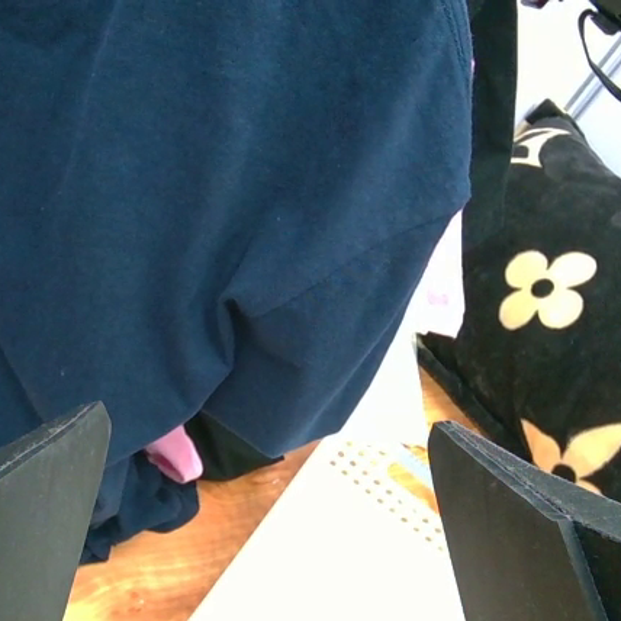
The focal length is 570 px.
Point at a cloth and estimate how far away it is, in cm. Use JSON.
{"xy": [174, 456], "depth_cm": 43.2}
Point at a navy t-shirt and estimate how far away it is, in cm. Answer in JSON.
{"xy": [164, 211], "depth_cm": 21.7}
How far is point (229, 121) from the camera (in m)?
0.20
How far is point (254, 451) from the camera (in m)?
0.50
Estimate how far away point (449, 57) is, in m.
0.18
